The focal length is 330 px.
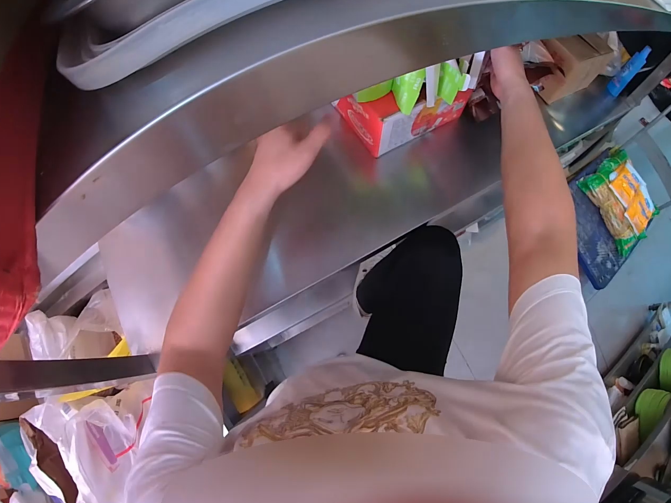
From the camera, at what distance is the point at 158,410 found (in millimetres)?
263

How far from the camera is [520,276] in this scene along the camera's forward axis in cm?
30.9

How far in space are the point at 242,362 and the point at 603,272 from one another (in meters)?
1.99

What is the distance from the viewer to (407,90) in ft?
1.40

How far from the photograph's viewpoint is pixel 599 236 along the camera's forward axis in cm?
140.1

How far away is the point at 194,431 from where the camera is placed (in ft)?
0.85

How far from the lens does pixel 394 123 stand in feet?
1.61

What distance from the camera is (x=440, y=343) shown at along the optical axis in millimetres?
571

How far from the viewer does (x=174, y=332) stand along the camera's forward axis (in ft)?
1.14

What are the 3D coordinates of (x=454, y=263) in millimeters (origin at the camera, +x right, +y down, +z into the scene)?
(204, 21, 532)

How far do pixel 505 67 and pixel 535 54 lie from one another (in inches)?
9.33

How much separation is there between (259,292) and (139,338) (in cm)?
26.0

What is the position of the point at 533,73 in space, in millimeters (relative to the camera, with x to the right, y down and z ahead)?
(395, -370, 497)

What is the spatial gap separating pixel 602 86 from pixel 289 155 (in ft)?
3.37

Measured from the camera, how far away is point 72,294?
2.740 ft

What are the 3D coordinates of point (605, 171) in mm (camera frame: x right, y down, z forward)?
(1650, -517, 1437)
